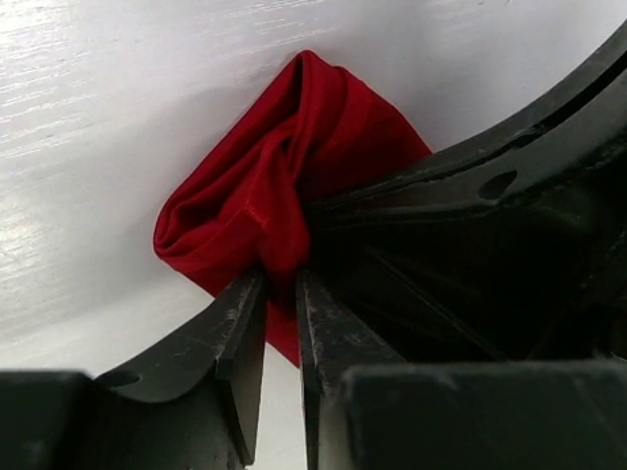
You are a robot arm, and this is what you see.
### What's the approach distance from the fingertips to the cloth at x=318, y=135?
2.8 cm

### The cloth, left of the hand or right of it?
right

